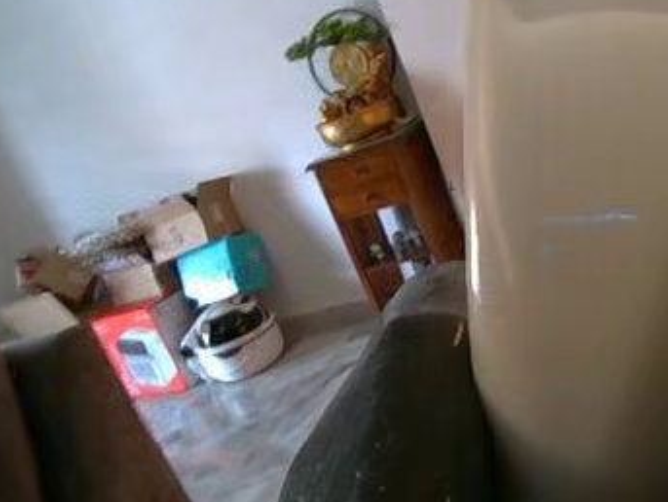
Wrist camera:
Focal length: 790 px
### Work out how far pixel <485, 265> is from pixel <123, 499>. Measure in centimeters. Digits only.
98.5

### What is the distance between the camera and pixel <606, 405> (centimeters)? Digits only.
5.8

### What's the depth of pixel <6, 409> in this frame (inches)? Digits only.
36.5

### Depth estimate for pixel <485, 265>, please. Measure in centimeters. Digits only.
6.2

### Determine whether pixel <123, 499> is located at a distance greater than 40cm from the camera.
Yes

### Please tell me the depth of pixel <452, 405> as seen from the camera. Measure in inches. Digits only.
2.4

